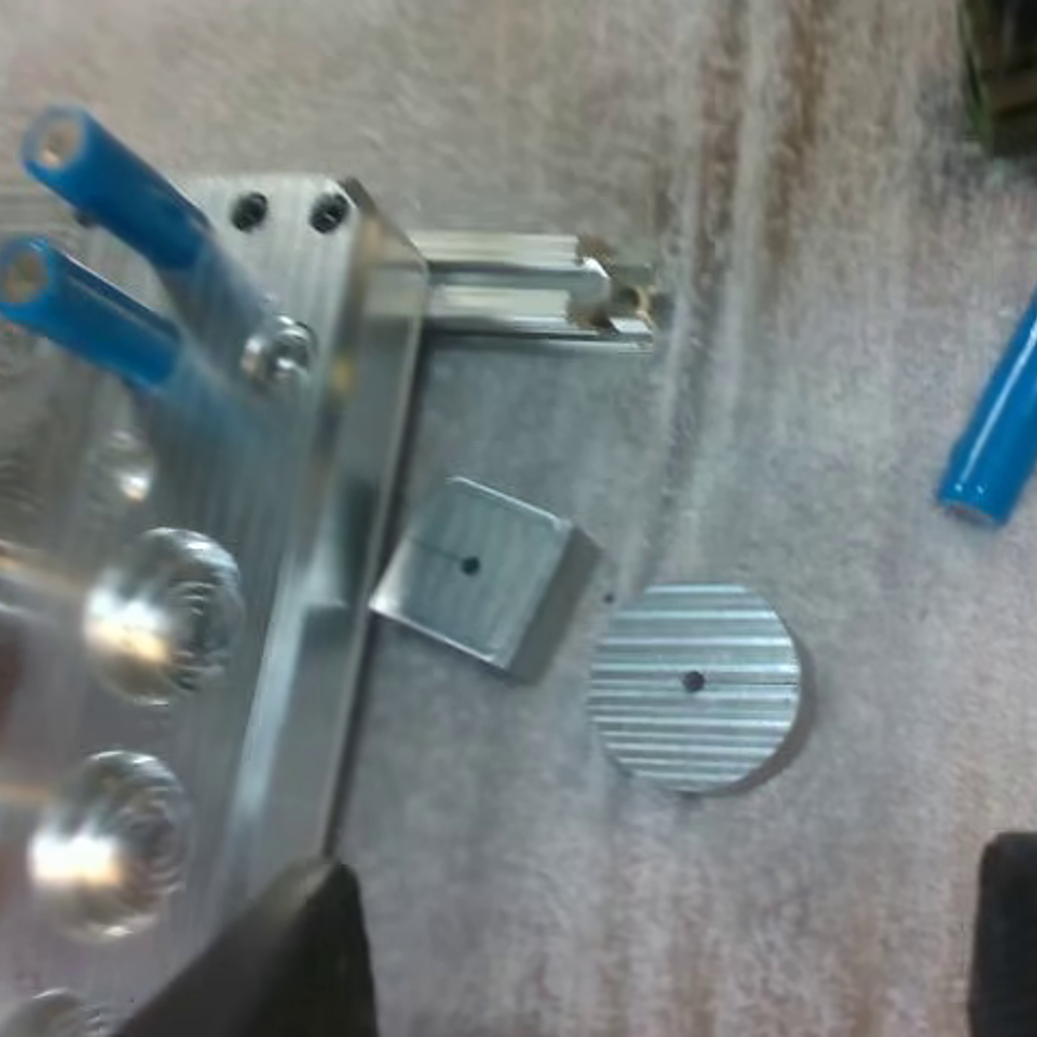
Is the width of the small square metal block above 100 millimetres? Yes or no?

No.

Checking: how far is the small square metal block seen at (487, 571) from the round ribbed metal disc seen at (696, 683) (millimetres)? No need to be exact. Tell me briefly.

It comes to 59 millimetres.

